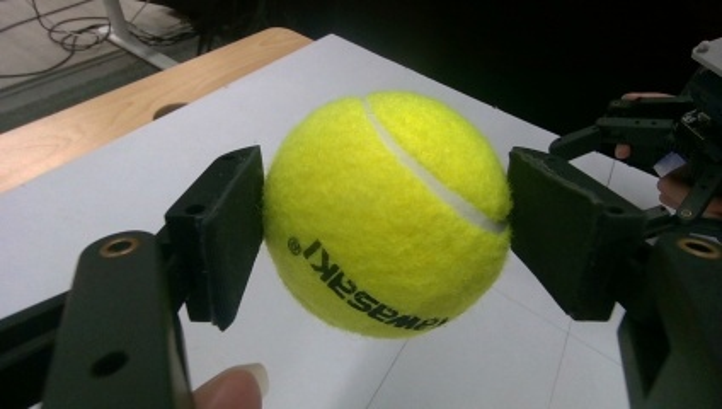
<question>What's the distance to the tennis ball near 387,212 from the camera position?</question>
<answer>Approx. 3.2 inches</answer>
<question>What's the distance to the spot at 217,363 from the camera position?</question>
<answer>Approx. 8.4 inches</answer>
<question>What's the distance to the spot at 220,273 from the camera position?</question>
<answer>Approx. 3.1 inches</answer>
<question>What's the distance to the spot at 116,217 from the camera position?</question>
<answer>Approx. 10.6 inches</answer>
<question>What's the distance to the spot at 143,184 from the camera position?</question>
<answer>Approx. 11.5 inches</answer>
